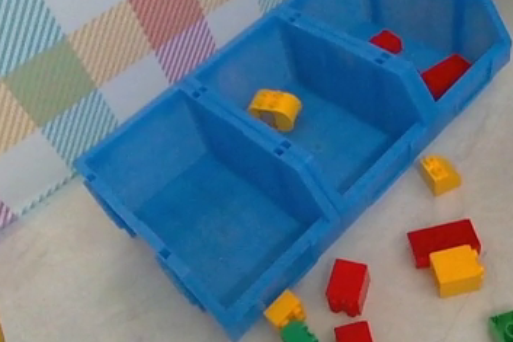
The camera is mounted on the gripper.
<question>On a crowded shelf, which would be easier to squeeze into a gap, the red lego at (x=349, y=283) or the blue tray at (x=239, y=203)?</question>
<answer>The red lego.</answer>
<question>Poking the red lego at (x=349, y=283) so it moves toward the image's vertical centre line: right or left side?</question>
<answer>Right.</answer>
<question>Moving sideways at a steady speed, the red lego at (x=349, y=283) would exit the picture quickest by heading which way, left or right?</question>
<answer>Right.</answer>
